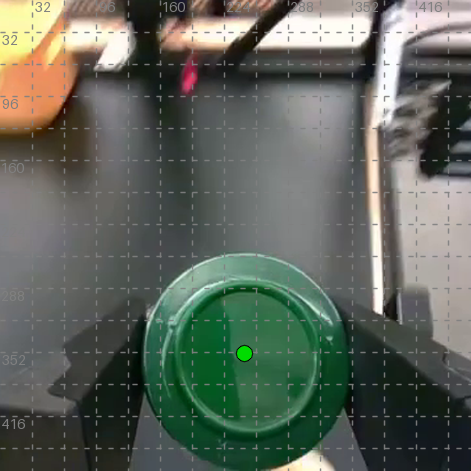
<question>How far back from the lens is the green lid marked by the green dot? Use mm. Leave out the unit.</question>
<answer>90</answer>
